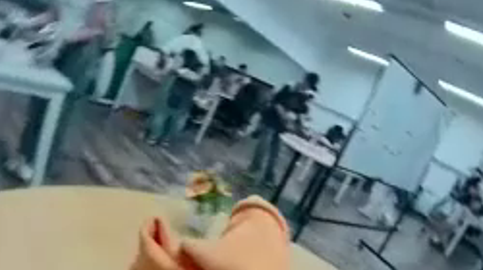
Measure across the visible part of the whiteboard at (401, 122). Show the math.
True span ~ 82.6 cm
Edge pixels: (376, 178), (420, 83)
Span in the image = sqrt((420 - 376)**2 + (178 - 83)**2) = 105 px
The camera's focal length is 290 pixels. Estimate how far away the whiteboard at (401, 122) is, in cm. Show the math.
Distance = focal length * true span / span in the image = 290 * 82.6 / 105 = 228.1 cm
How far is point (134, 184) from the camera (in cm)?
221.4
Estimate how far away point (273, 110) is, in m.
3.242
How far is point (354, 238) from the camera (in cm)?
315.2
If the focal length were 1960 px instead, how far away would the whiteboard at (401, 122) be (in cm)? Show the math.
Distance = focal length * true span / span in the image = 1960 * 82.6 / 105 = 1541.9 cm
